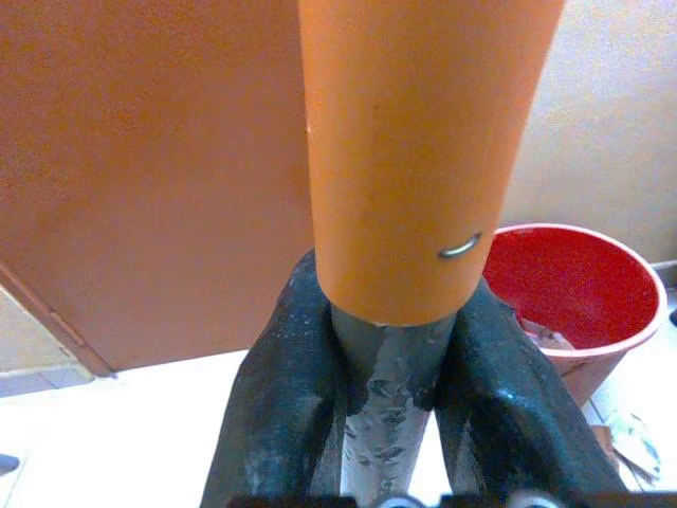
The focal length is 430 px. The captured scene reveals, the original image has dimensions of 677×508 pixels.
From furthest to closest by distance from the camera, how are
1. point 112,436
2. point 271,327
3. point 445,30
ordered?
point 112,436 → point 271,327 → point 445,30

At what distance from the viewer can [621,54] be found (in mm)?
630

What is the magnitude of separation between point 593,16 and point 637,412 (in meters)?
0.676

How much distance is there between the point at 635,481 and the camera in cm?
70.8

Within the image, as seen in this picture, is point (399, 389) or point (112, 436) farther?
point (112, 436)

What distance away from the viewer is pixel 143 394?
3.181 ft

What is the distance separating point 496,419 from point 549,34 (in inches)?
1.96

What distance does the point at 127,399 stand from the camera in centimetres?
96.7

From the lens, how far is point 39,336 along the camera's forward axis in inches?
35.00

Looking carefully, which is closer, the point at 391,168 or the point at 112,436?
the point at 391,168

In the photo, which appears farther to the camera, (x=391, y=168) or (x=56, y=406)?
(x=56, y=406)

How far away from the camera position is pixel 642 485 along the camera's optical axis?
2.296 ft

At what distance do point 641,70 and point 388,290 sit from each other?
0.794 m

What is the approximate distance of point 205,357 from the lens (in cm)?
102.1

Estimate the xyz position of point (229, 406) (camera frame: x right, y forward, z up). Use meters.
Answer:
(-0.017, 0.062, -0.022)

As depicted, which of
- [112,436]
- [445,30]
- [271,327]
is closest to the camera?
[445,30]

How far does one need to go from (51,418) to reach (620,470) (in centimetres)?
114.5

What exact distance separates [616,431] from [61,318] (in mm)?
1078

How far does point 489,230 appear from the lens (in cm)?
6.0

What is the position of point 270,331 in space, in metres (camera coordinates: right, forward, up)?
(-0.012, 0.068, -0.012)

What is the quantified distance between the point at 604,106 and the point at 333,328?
30.99 inches

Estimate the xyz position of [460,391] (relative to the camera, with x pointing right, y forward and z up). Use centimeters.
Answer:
(1.7, 6.4, -2.0)

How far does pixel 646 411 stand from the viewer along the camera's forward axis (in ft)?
2.579
